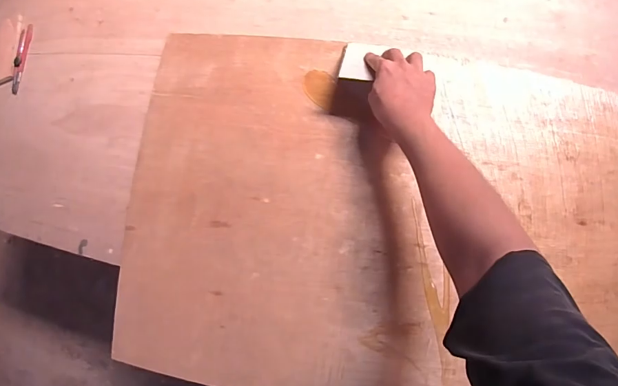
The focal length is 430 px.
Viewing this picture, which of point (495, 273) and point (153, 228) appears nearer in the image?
point (495, 273)

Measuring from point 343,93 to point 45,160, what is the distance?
59.3 centimetres

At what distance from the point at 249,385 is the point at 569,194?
2.050 ft

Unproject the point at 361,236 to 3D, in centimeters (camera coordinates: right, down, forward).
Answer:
(8.1, 6.6, 64.6)

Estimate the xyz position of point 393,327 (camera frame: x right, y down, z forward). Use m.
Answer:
(0.131, 0.210, 0.630)

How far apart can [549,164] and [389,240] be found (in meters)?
0.311

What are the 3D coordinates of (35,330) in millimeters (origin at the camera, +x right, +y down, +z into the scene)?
(-1188, 600, 1496)

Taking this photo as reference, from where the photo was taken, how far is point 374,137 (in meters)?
0.667

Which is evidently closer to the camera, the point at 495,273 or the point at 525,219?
the point at 495,273

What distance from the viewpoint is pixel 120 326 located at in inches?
25.82

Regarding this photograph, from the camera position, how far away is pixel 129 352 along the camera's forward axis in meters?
0.648

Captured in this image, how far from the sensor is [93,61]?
76.0 cm

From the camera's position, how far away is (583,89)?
2.140 ft

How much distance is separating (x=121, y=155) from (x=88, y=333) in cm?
115.1

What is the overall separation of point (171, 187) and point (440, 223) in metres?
0.441

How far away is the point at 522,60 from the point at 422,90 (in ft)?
0.922

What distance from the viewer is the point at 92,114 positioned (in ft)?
2.423

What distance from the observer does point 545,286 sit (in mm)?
313

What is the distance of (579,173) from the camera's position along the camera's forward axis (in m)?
0.633

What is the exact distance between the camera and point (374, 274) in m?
0.640
